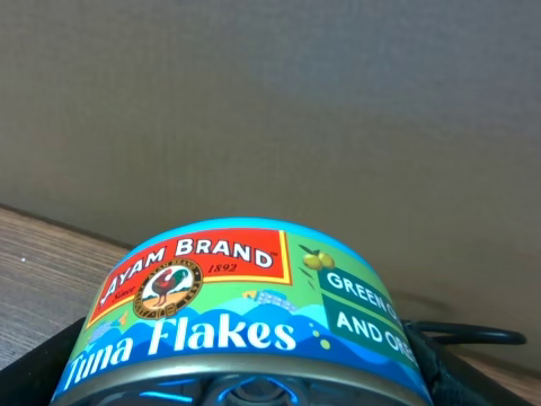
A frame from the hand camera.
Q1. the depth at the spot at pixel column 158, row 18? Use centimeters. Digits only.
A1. 15.8

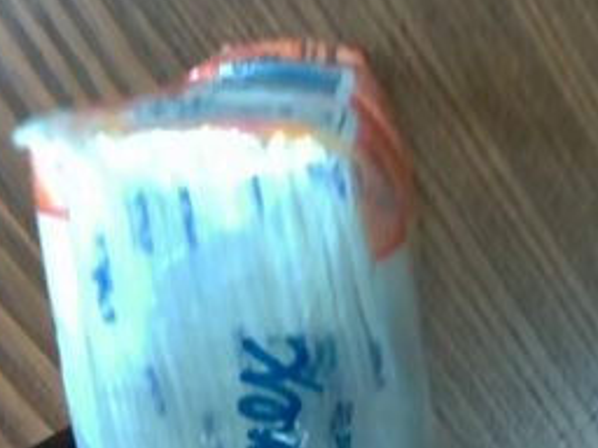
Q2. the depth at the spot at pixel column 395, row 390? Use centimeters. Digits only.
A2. 7.1

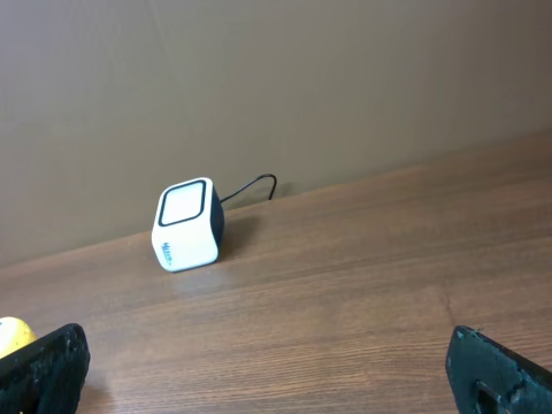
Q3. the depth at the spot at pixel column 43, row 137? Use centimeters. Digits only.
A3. 64.1

